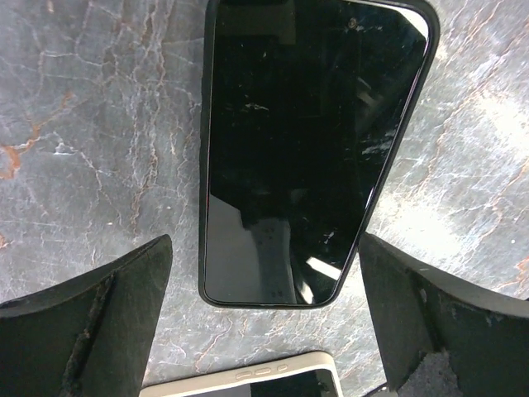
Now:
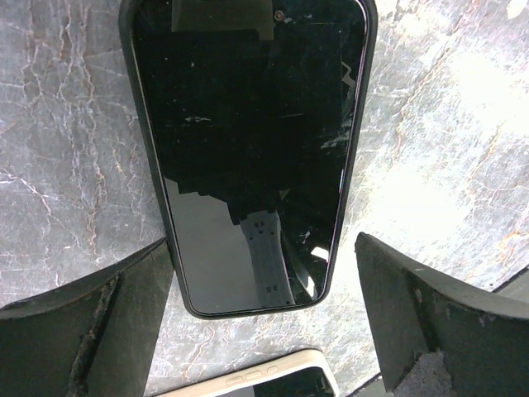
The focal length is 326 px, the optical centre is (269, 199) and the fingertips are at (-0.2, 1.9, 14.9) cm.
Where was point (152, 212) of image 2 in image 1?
[195, 198]
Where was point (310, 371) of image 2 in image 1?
[318, 373]
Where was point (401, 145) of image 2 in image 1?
[439, 156]
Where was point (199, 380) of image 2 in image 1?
[208, 371]
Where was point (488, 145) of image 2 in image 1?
[521, 165]
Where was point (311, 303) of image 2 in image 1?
[322, 303]
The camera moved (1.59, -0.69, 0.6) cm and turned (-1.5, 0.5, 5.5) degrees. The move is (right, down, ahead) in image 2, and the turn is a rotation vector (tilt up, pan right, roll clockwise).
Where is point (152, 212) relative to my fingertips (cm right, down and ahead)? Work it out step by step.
Same point in image 1: (195, 198)
Lens distortion: small
Corrected for the turn = (195, 198) rotated by (1.5, -0.5, -5.5) degrees = (192, 197)
Shift in x = 192 − 152 = 40 px
Pixels from centre = 192 − 269 = -77 px
Depth = (focal length × move right − pixels from centre × move ahead) / shift = (326 × 1.59 − (-77) × 0.6) / 40 = (518.34 − (-46.2)) / 40 = 564.54 / 40 = 14.1 cm
Right of the camera = (x − centre x) × depth / focal length = (152 − 269) × 14.1 / 326 = -5.1 cm
Down from the camera = (y − centre y) × depth / focal length = (212 − 199) × 14.1 / 326 = 0.6 cm
Offset = (right, down, depth) − fingertips = (-5.1, 0.6, 14.1) − (-0.2, 1.9, 14.9) = (-4.9, -1.3, -0.8) cm
Between the fingers? maybe
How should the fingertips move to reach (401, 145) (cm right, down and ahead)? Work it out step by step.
Same point in image 1: (439, 156)
Lens distortion: small
Corrected for the turn = (439, 156) rotated by (1.5, -0.5, -5.5) degrees = (431, 132)
Shift in x = 431 − 401 = 30 px
Pixels from centre = 431 − 269 = 162 px
Depth = (focal length × move right − pixels from centre × move ahead) / shift = (326 × 1.59 − 162 × 0.6) / 30 = (518.34 − 97.2) / 30 = 421.14 / 30 = 14.0 cm
Right of the camera = (x − centre x) × depth / focal length = (401 − 269) × 14.0 / 326 = 5.7 cm
Down from the camera = (y − centre y) × depth / focal length = (145 − 199) × 14.0 / 326 = -2.3 cm
Offset = (right, down, depth) − fingertips = (5.7, -2.3, 14.0) − (-0.2, 1.9, 14.9) = (5.9, -4.2, -0.9) cm
Between the fingers? no
